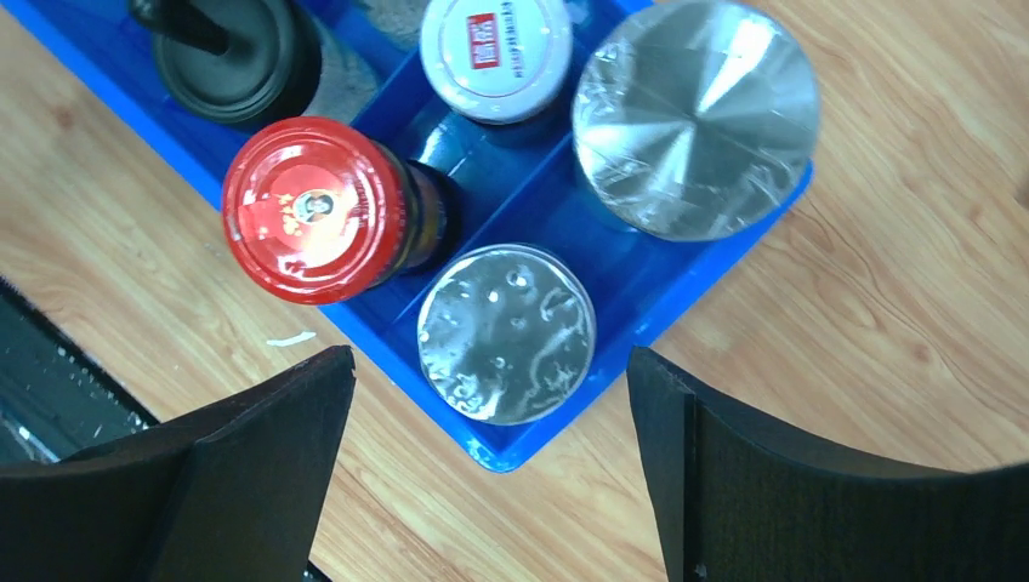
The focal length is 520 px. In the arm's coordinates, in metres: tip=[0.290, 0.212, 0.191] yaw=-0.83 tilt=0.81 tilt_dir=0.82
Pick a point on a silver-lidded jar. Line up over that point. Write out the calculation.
Silver-lidded jar: pixel (505, 318)
Going straight down, the gripper lands at: (493, 348)
Offset right in the image ~ 0.004 m
Offset up in the image ~ 0.010 m
Image right, in the arm's axes = (cos(yaw), sin(yaw)) = (cos(-0.83), sin(-0.83)) = (0.675, -0.738)
Image up, in the arm's axes = (-sin(yaw), cos(yaw)) = (0.738, 0.675)
Move = offset right * image right + offset up * image up = 0.004 * (0.675, -0.738) + 0.010 * (0.738, 0.675) = (0.010, 0.004) m
New position = tip + move = (0.290, 0.212) + (0.010, 0.004) = (0.300, 0.216) m
Distance to move = sqrt(0.010**2 + 0.004**2) = 0.011 m
Lined up already (within 0.02 m)? 0.011 < 0.02, so yes
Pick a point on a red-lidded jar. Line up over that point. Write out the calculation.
Red-lidded jar: pixel (337, 221)
Going straight down, the gripper lands at: (493, 348)
Offset right in the image ~ -0.055 m
Offset up in the image ~ 0.041 m
Image right, in the arm's axes = (cos(yaw), sin(yaw)) = (cos(-0.83), sin(-0.83)) = (0.675, -0.738)
Image up, in the arm's axes = (-sin(yaw), cos(yaw)) = (0.738, 0.675)
Move = offset right * image right + offset up * image up = -0.055 * (0.675, -0.738) + 0.041 * (0.738, 0.675) = (-0.007, 0.068) m
New position = tip + move = (0.290, 0.212) + (-0.007, 0.068) = (0.283, 0.280) m
Distance to move = sqrt((-0.007)**2 + 0.068**2) = 0.068 m
Lined up already (within 0.02 m)? 0.068 >= 0.02, so no
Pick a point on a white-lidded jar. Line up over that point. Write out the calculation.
White-lidded jar: pixel (494, 41)
Going straight down, the gripper lands at: (493, 348)
Offset right in the image ~ -0.005 m
Offset up in the image ~ 0.113 m
Image right, in the arm's axes = (cos(yaw), sin(yaw)) = (cos(-0.83), sin(-0.83)) = (0.675, -0.738)
Image up, in the arm's axes = (-sin(yaw), cos(yaw)) = (0.738, 0.675)
Move = offset right * image right + offset up * image up = -0.005 * (0.675, -0.738) + 0.113 * (0.738, 0.675) = (0.080, 0.080) m
New position = tip + move = (0.290, 0.212) + (0.080, 0.080) = (0.370, 0.292) m
Distance to move = sqrt(0.080**2 + 0.080**2) = 0.113 m
Lined up already (within 0.02 m)? 0.113 >= 0.02, so no
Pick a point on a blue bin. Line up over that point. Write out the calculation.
Blue bin: pixel (409, 120)
Going straight down, the gripper lands at: (493, 348)
Offset right in the image ~ -0.066 m
Offset up in the image ~ 0.108 m
Image right, in the arm's axes = (cos(yaw), sin(yaw)) = (cos(-0.83), sin(-0.83)) = (0.675, -0.738)
Image up, in the arm's axes = (-sin(yaw), cos(yaw)) = (0.738, 0.675)
Move = offset right * image right + offset up * image up = -0.066 * (0.675, -0.738) + 0.108 * (0.738, 0.675) = (0.035, 0.122) m
New position = tip + move = (0.290, 0.212) + (0.035, 0.122) = (0.325, 0.334) m
Distance to move = sqrt(0.035**2 + 0.122**2) = 0.127 m
Lined up already (within 0.02 m)? 0.127 >= 0.02, so no
